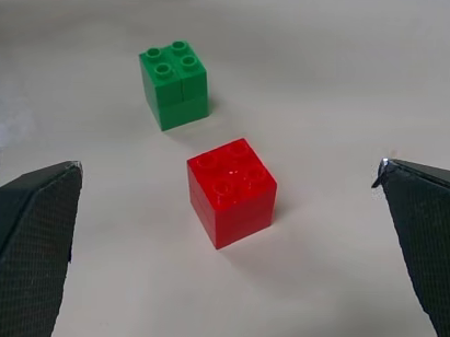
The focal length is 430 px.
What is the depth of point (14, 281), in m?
0.064
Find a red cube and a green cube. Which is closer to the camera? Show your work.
Red cube: pixel (231, 192), depth ≈ 18.3 cm
Green cube: pixel (172, 84), depth ≈ 23.6 cm
Compare the depths: 18.3 < 23.6
Closer to the camera: red cube
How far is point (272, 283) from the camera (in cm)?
18.9
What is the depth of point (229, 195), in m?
0.183
